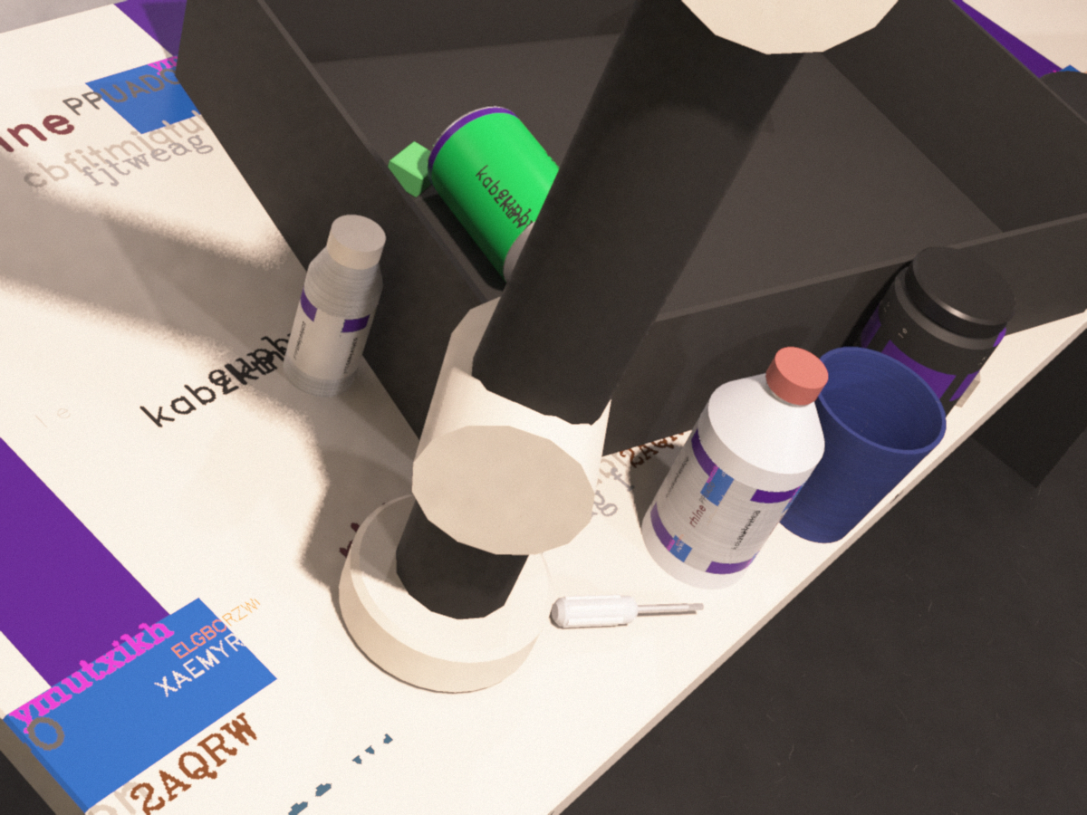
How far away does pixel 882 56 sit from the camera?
1.30m

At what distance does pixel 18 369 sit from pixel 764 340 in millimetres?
435

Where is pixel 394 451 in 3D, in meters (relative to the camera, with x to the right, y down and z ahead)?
(-0.086, 0.025, 0.872)

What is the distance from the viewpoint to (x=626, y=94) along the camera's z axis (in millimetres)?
552

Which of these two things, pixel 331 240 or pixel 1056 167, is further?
pixel 1056 167

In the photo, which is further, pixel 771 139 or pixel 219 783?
pixel 771 139

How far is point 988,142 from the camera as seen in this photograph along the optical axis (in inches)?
48.52

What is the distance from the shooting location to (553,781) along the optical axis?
29.67 inches

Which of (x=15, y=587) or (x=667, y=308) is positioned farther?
(x=667, y=308)

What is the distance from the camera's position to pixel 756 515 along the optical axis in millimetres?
827

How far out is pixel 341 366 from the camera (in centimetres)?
86.9

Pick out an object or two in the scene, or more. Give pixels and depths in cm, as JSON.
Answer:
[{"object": "block", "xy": [411, 168], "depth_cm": 102.6}]

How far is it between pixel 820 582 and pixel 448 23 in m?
1.23

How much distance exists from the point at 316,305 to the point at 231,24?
238mm

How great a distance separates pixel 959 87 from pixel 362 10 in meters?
0.50

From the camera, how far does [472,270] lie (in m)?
1.00

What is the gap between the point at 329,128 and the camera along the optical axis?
0.89 m

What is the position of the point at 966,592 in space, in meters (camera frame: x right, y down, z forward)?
(0.624, 0.274, 2.224)
